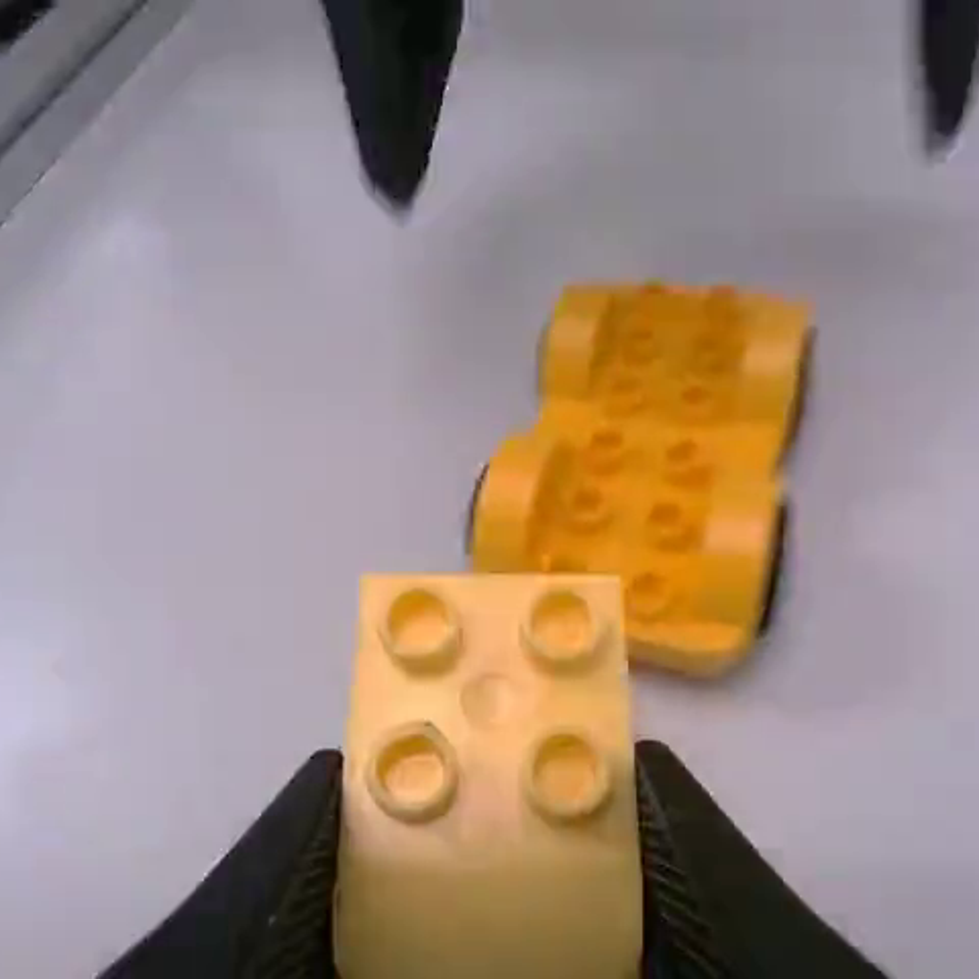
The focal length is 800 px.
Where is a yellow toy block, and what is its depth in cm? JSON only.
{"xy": [700, 357], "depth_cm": 17.9}
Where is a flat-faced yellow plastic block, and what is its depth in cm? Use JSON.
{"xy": [486, 831], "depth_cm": 8.3}
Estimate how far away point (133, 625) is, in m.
0.19
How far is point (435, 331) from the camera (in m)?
0.23
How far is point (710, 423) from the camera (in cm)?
16.8
